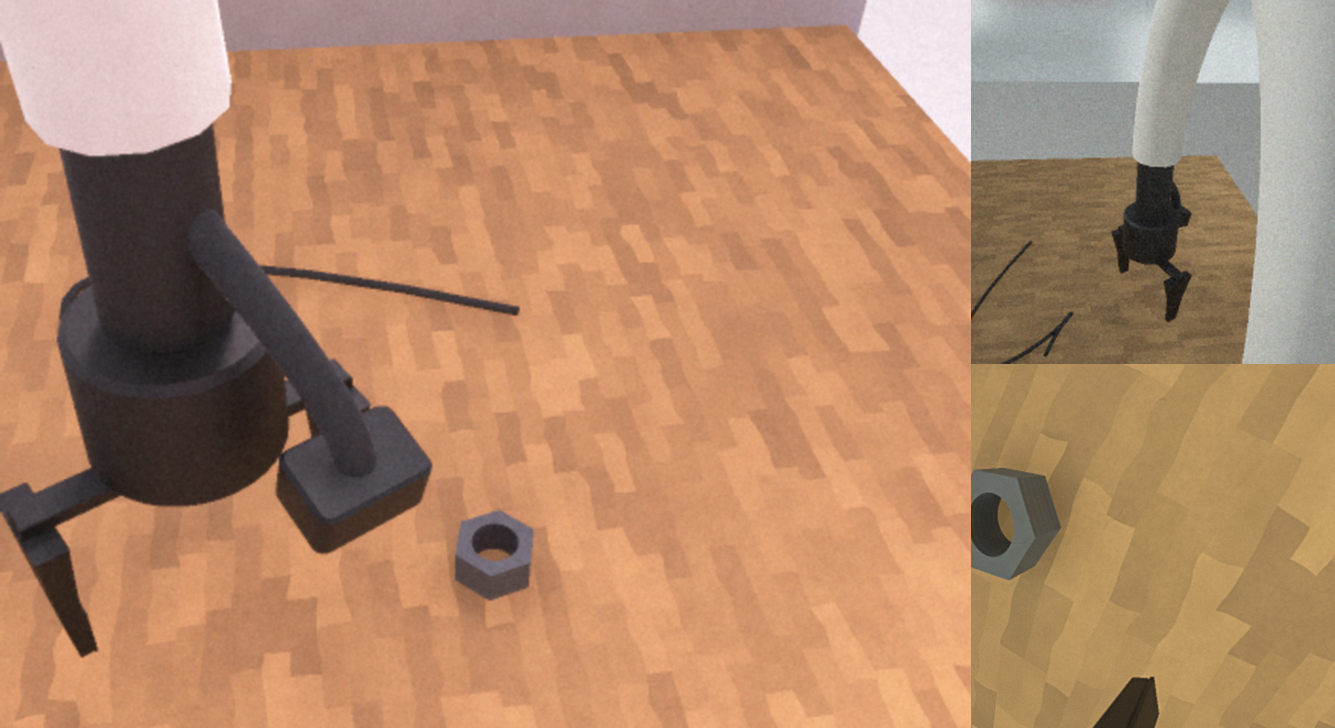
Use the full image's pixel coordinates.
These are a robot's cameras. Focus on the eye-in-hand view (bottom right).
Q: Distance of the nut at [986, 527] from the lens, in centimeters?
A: Close to 11.6cm.
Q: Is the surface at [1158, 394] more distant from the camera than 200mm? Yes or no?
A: no
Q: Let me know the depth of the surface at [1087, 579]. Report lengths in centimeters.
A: Approximately 11.9cm.
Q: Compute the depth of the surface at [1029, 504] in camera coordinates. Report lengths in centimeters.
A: 10.2cm.
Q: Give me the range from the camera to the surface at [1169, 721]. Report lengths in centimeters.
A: Approximately 12.6cm.
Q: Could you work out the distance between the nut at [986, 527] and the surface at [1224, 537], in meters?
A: 0.083m or so.
